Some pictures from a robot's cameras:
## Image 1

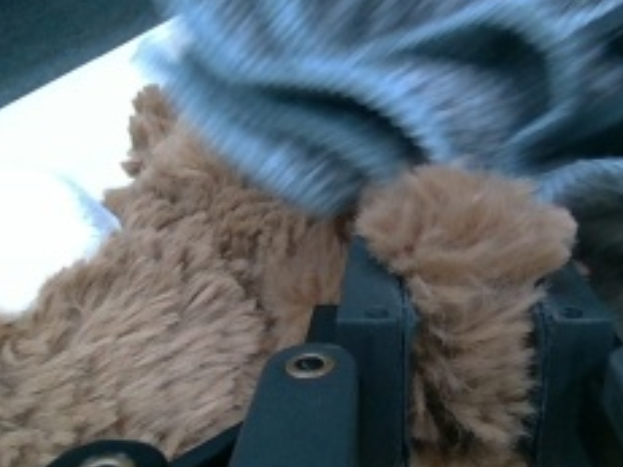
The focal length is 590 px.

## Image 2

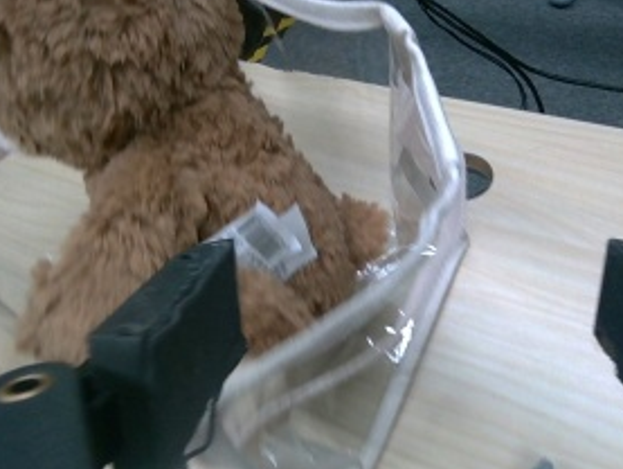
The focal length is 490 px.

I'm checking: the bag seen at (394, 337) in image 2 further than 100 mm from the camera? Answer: Yes
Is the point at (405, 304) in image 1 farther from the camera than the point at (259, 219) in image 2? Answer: No
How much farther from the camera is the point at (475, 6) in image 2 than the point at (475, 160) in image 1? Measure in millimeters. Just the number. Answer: 1439
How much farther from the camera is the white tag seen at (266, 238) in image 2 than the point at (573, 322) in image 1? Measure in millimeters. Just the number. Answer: 164
